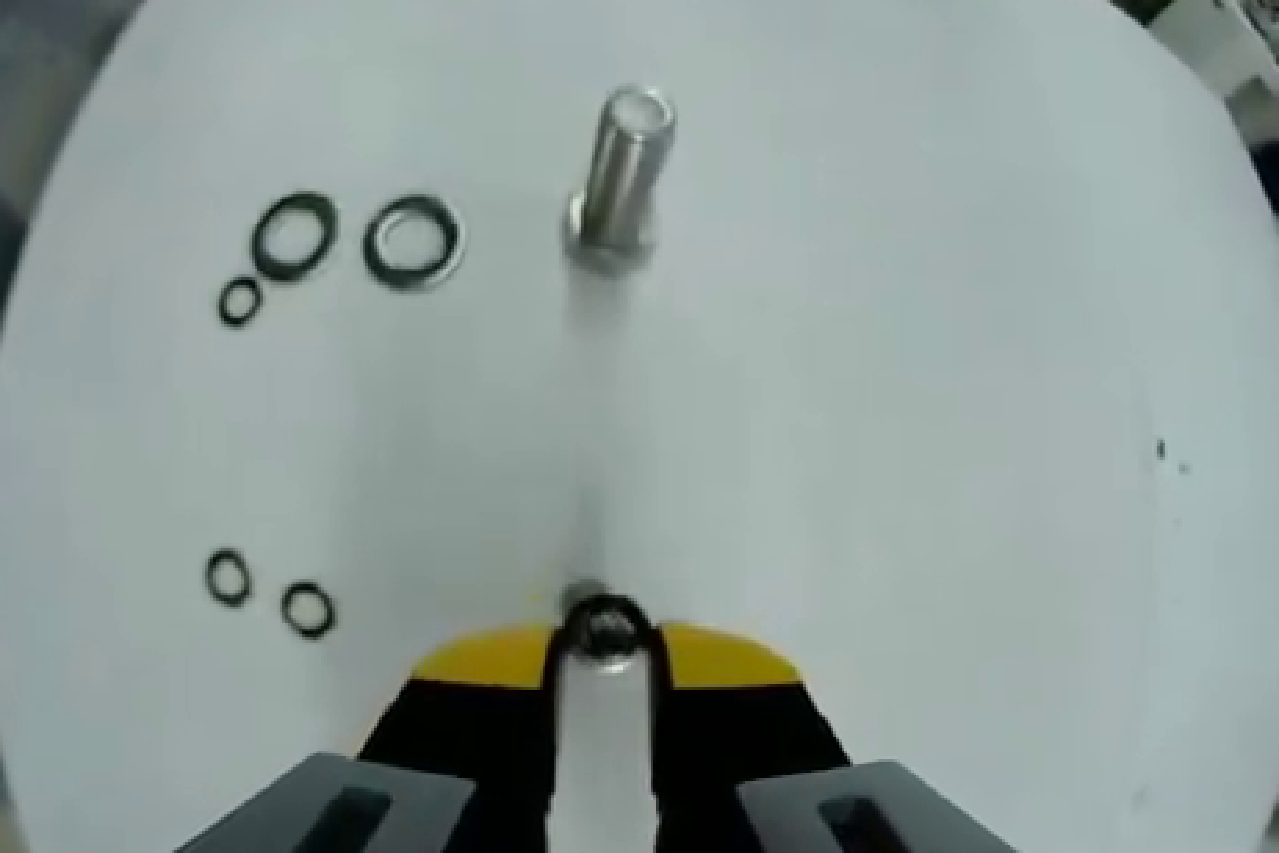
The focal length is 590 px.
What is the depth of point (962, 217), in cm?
21.8
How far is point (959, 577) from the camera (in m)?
0.178
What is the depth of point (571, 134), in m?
0.206
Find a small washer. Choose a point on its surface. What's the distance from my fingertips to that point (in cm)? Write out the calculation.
Where the fingertips would meet: at (604, 638), depth ≈ 12.5 cm
Small washer: at (416, 206), depth ≈ 19.2 cm
Forward = object depth − fingertip depth = 19.2 − 12.5 = 6.7 cm
Right of the fingertips ≈ -6.3 cm
Down from the fingertips ≈ -11.8 cm
Straight-line distance = √(forward² + right² + down²) = √(6.7² + (-6.3)² + (-11.8)²) = 15.0 cm
